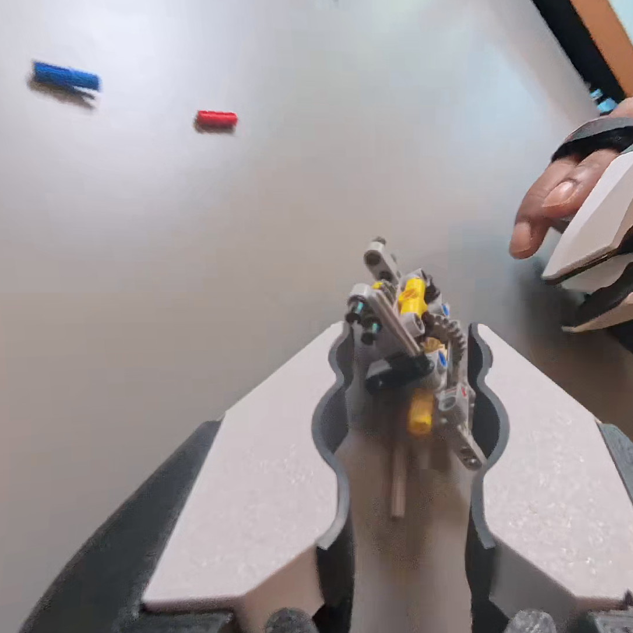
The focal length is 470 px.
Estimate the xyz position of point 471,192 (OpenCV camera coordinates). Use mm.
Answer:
(100, -76, 288)

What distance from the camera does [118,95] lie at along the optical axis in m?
0.175

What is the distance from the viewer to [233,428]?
0.314 feet

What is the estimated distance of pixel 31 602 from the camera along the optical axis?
10.5 cm

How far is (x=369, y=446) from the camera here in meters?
0.165

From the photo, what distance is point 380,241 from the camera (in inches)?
6.33

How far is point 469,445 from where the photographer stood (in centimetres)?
15.5

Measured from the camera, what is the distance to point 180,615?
6.2cm

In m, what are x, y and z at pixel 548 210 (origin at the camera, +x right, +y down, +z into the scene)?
(0.103, -0.046, 0.195)

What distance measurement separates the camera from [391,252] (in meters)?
0.219

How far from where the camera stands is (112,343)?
0.138m

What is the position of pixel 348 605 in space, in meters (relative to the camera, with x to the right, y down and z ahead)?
(0.011, 0.088, 0.134)

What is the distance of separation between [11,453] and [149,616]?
6.9 cm

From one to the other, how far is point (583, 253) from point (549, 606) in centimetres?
14.4
